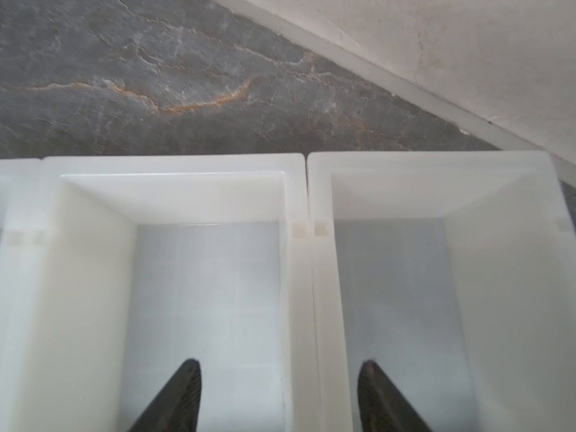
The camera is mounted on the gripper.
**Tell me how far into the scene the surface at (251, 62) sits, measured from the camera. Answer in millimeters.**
It's about 240 mm away.

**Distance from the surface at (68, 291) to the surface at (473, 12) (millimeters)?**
~295 mm

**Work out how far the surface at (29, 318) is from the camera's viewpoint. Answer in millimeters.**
I'd say 108 mm.

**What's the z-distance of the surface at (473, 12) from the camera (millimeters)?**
It's about 198 mm away.

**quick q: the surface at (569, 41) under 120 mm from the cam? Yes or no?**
No.

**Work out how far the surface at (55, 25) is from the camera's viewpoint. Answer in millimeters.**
241 mm from the camera.

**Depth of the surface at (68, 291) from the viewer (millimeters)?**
128 mm.

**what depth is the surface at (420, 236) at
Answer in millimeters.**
The surface at (420, 236) sits about 202 mm away.

